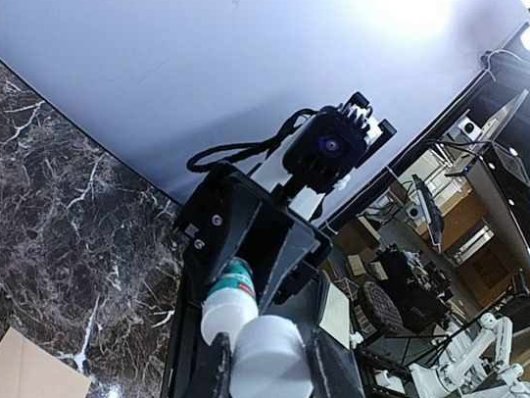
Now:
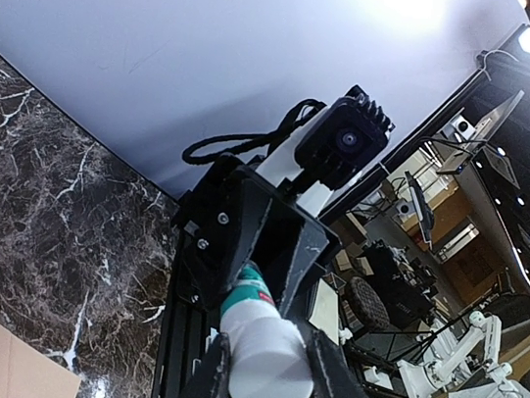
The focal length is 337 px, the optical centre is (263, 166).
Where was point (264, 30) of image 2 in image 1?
[267, 39]
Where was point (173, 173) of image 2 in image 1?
[183, 181]
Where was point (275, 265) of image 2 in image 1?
[265, 263]
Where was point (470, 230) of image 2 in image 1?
[485, 232]
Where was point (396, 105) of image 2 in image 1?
[402, 109]
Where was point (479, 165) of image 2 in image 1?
[492, 166]
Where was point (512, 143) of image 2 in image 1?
[524, 143]
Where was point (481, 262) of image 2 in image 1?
[496, 264]
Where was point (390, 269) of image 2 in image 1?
[404, 273]
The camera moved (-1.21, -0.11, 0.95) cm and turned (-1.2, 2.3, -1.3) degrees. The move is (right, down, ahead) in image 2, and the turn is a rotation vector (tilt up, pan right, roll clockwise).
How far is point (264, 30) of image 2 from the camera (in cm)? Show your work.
Match in image 1: (267, 39)
Lens distortion: too large to triangulate
Estimated depth ~ 61.7 cm
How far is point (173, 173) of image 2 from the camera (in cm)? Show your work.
Match in image 1: (183, 181)
Lens distortion: small
Corrected for the turn = (183, 181) rotated by (1.2, -2.3, 1.3) degrees = (168, 172)
Disparity in x = 168 - 173 = -5 px, too small to triangulate
Estimated depth ~ 74.0 cm
